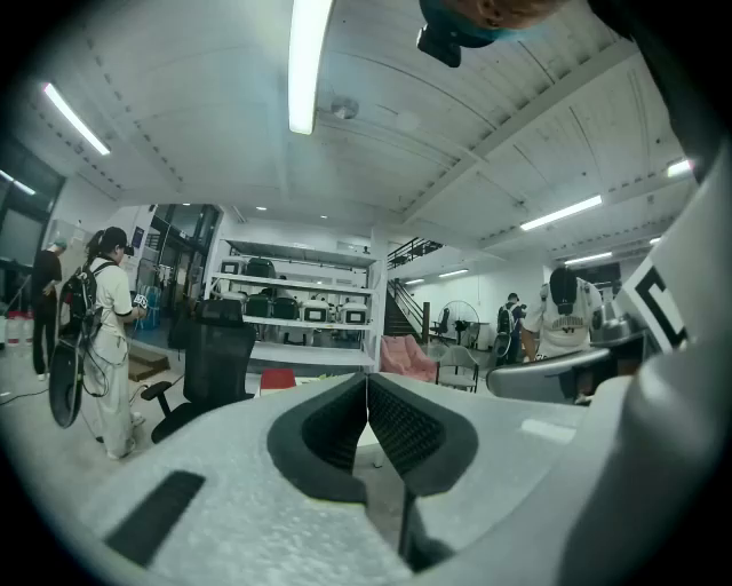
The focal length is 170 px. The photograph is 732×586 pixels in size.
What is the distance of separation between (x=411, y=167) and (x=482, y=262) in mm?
4144

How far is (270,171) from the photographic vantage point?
1.863 m

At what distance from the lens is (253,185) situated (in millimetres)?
2120

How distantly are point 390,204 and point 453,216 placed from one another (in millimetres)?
1157

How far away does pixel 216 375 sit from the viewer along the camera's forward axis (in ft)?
2.720

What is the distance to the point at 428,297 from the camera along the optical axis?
6636mm

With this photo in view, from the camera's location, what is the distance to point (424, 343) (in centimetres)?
491.2

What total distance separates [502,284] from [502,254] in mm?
827

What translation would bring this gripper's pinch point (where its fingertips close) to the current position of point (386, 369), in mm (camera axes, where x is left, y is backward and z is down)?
(-253, -1982, 983)

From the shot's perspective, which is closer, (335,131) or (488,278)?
(335,131)

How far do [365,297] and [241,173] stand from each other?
254.0cm

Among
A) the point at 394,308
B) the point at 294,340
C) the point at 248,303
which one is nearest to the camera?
the point at 248,303

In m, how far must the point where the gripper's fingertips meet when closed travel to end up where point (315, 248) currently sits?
1.910

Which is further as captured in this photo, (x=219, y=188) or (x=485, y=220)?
(x=485, y=220)

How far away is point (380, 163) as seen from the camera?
5.888ft

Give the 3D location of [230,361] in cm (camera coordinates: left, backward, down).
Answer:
(87.4, -89.7, 46.8)

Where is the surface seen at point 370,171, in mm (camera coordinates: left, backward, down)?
(-54, -1944, -1501)

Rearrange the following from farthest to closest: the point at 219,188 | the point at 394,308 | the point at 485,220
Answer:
the point at 394,308 > the point at 485,220 > the point at 219,188

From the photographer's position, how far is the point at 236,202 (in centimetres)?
209.4

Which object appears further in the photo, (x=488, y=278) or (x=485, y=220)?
(x=488, y=278)

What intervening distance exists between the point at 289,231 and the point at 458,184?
5722mm

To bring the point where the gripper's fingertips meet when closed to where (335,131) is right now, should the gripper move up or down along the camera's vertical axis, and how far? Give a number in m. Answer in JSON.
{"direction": "up", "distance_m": 1.642}

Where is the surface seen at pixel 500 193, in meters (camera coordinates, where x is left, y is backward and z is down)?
(-1.906, -1.889, -1.346)

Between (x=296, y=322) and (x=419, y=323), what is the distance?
4638mm

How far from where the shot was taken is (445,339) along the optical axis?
523.1 cm

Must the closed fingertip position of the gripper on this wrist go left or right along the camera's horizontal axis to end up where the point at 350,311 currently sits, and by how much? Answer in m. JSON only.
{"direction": "left", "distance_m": 0.183}

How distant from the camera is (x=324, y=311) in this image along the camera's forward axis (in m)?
1.816
